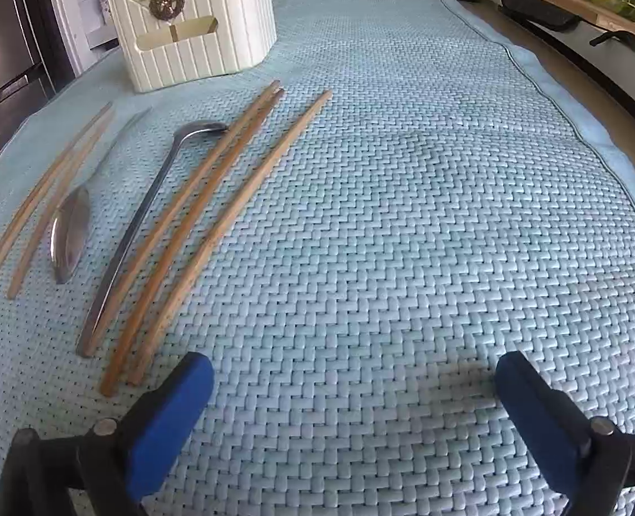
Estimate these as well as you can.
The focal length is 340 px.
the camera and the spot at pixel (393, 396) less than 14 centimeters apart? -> Yes.
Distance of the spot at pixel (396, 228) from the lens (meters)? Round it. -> Approximately 0.15 meters.
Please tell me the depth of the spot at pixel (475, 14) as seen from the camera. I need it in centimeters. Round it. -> Approximately 43 centimeters.
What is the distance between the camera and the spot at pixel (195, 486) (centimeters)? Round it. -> Approximately 9 centimeters.
